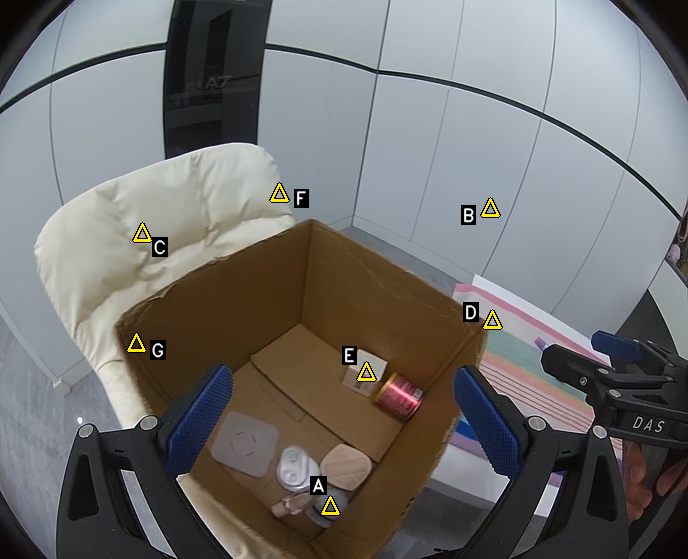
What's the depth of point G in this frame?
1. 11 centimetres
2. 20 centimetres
2

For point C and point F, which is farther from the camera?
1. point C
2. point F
2

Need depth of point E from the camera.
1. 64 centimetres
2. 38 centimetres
2

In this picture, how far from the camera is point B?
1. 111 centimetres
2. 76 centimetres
1

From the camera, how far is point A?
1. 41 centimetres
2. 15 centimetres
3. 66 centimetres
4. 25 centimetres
4

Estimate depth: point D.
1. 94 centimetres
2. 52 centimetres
2

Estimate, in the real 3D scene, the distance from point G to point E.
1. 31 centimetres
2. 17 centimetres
1

